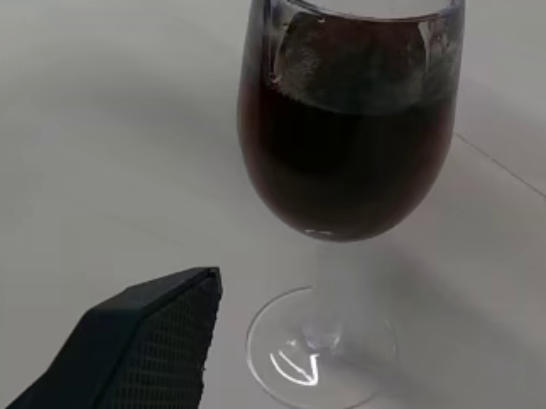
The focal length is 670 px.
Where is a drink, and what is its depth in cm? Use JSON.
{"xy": [347, 158], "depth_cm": 19.7}
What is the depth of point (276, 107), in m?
0.194
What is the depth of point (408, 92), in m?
0.192
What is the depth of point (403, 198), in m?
0.215
